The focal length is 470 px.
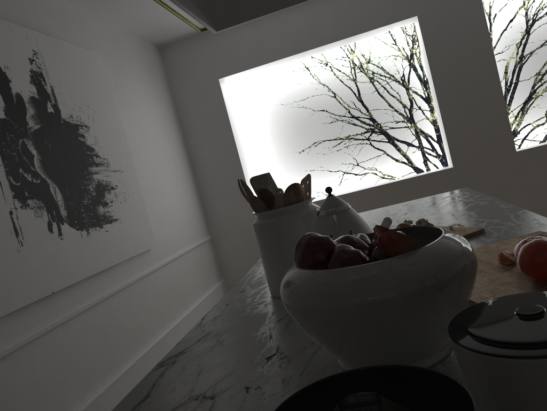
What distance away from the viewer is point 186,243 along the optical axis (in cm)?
381

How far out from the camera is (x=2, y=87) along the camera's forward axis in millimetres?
2168

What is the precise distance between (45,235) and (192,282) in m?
1.65

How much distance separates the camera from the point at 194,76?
423 cm

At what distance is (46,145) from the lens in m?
2.37

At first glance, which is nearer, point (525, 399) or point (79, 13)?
point (525, 399)

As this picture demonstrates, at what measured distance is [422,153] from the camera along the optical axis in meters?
4.33

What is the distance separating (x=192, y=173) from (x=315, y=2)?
5.94ft

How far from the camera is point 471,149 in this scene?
386 centimetres

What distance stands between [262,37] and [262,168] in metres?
1.22

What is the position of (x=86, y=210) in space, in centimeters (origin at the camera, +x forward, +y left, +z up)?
(256, 101, -2)

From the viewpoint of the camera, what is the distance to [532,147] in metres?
3.80

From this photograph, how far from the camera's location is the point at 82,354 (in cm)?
232

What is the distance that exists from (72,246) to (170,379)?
5.86 ft

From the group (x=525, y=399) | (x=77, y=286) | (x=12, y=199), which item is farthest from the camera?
(x=77, y=286)

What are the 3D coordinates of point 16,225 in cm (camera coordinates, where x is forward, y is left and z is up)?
(205, 111, -8)

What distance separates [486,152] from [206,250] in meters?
2.49

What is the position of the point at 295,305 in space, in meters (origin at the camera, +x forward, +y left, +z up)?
(0.61, -0.03, -0.13)

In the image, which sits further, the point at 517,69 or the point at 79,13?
the point at 517,69

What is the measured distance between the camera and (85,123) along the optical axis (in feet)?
9.03

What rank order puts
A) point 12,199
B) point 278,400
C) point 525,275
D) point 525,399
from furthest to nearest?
point 12,199
point 525,275
point 278,400
point 525,399

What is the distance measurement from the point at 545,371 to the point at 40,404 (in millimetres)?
2121

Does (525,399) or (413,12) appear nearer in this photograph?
(525,399)
